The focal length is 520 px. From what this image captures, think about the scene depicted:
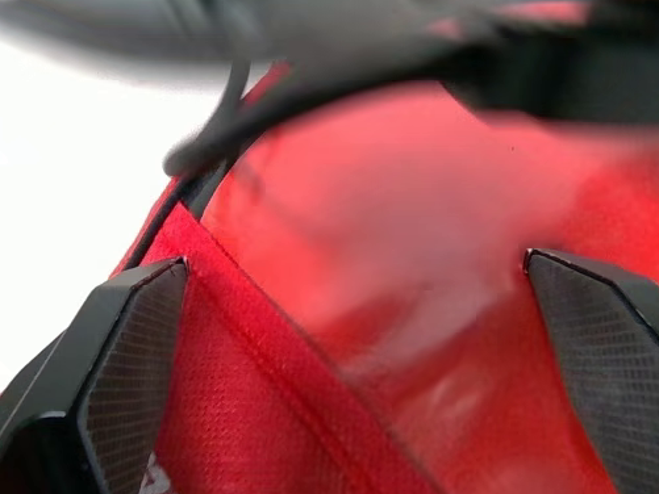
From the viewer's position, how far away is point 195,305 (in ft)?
0.347

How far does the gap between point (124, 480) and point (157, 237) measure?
0.180 ft

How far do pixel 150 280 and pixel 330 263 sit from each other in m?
0.039

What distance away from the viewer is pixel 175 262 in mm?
95

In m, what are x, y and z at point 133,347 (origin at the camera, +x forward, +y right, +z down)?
(0.074, -0.028, 0.015)

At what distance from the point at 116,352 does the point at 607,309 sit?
0.073 m

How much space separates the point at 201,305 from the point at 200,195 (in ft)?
0.082

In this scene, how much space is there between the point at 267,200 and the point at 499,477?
0.069 metres

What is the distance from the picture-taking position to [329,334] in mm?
103

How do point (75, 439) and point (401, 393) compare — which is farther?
point (401, 393)

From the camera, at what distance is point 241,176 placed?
0.115 meters

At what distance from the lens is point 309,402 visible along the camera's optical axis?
94mm

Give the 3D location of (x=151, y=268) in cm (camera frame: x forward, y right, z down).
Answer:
(8.8, -3.1, 0.4)

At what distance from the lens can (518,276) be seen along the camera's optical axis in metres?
0.110

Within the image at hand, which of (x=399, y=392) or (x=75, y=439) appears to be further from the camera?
(x=399, y=392)

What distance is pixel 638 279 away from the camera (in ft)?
0.270

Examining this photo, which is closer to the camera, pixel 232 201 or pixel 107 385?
pixel 107 385

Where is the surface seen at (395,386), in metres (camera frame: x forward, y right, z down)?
(0.099, 0.012, 0.026)

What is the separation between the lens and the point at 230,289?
10.6 cm

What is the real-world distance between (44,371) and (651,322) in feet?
0.267

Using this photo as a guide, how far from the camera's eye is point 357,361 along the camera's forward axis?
0.101 metres
